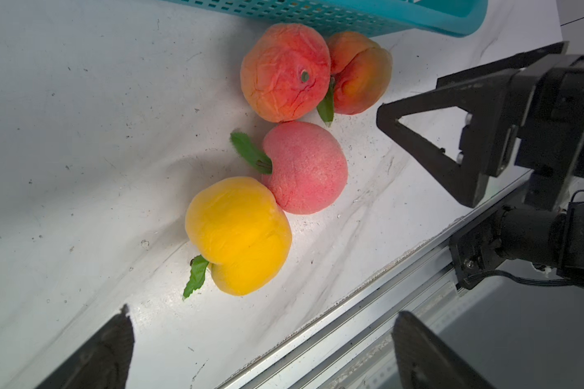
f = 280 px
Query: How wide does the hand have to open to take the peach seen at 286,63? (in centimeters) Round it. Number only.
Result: 6
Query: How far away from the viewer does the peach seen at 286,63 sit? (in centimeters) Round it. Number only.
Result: 19
